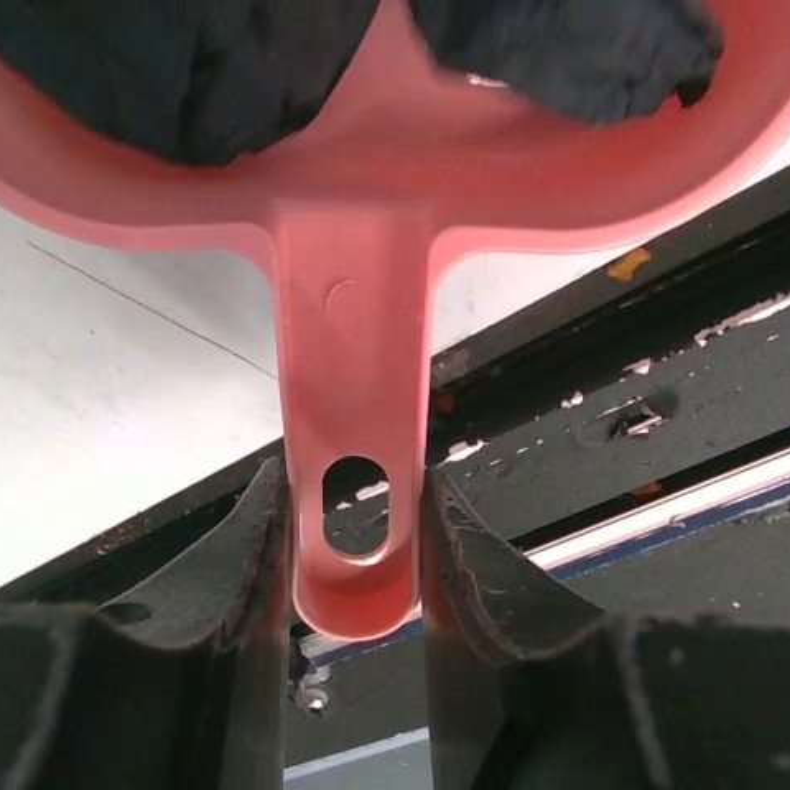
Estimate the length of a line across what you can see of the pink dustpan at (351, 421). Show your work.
Physical span ≈ 10.4 cm
Opposite edges: (351, 61), (351, 641)
Span in pixels = 641 − 61 = 580 px
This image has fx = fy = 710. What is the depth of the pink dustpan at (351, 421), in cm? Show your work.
Distance = focal length × physical span ÷ span in pixels = 710 × 10.4 ÷ 580 = 12.7 cm
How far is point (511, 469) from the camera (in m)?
0.187
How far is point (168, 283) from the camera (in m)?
0.154
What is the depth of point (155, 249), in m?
0.111
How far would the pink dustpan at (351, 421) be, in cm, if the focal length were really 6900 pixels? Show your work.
Distance = focal length × physical span ÷ span in pixels = 6900 × 10.4 ÷ 580 = 123.7 cm
